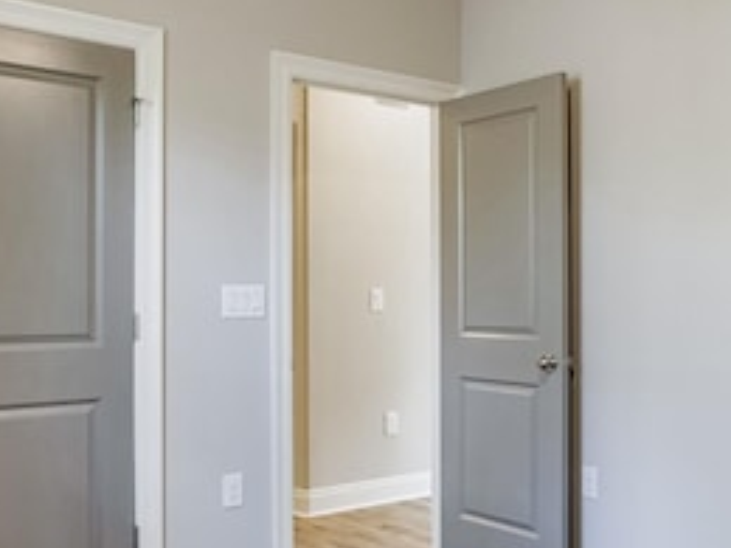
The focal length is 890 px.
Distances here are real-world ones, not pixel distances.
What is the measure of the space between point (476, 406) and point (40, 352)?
5.67 ft

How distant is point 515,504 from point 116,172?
6.64ft

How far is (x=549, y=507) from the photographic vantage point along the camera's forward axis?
11.4ft

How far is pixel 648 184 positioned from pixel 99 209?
1.99 metres

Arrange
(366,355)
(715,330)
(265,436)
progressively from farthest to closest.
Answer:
(366,355) > (265,436) > (715,330)

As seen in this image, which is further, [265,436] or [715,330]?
[265,436]

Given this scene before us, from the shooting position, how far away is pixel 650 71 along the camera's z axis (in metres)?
3.28

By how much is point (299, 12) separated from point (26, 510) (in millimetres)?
2146

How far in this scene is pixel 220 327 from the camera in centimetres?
355

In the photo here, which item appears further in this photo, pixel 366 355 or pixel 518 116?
pixel 366 355

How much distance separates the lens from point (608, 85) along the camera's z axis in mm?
3454

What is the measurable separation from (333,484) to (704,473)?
8.32 feet

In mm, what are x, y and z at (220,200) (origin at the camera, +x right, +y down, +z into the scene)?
(-530, -274, 3565)

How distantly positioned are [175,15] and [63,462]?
1666mm

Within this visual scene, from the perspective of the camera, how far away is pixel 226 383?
11.7ft

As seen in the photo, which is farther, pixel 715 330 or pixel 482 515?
pixel 482 515

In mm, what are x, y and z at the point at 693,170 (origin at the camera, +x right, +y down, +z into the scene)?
(1196, -381, 3100)

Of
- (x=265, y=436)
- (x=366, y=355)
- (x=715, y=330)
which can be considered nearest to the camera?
(x=715, y=330)

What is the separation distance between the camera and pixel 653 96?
3.27 m

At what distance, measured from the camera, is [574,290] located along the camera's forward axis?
11.7 ft

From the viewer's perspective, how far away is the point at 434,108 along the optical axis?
13.7 feet

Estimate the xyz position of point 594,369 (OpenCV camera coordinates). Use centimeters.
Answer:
(93, 39, 347)

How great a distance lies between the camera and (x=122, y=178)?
3.37 m
